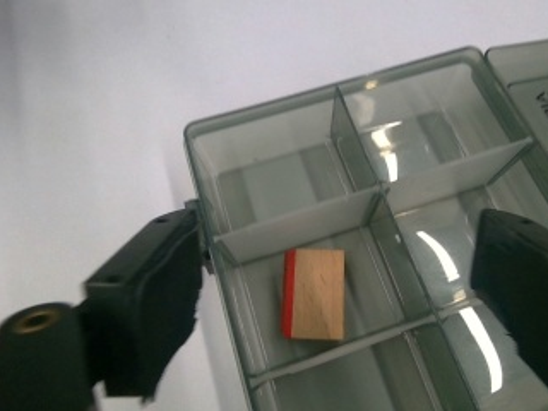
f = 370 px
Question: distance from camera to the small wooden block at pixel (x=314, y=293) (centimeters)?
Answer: 14.7cm.

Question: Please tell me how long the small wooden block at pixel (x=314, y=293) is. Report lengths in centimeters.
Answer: 3.5cm.

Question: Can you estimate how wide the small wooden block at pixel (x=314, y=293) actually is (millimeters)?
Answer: 24mm.

